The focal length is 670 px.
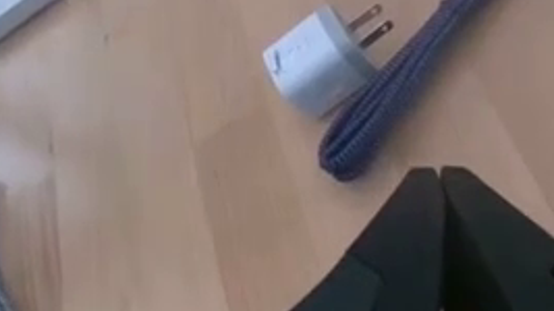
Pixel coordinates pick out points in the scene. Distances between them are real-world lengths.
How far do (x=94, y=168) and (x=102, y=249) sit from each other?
5.1 cm

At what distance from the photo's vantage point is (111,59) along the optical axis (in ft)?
1.382

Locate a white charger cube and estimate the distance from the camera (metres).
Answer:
(318, 61), 0.283 metres

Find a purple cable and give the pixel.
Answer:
[440,23]

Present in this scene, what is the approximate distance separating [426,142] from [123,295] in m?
0.164

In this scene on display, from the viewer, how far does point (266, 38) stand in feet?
1.149

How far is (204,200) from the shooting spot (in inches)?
13.09

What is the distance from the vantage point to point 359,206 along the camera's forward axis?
0.280 meters

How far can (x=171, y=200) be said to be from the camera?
34.5 cm

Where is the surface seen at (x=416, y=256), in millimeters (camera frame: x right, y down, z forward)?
(15, 11, 71)

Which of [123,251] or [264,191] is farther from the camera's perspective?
[123,251]

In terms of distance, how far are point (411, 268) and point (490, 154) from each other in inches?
7.84

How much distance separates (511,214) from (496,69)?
0.199 m

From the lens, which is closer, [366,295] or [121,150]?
[366,295]

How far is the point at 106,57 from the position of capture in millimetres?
424

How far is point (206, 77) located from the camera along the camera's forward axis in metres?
0.365

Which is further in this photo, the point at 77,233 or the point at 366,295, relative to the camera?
the point at 77,233

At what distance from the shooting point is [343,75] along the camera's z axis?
0.286 m

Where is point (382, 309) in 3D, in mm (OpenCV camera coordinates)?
(10, 14, 62)
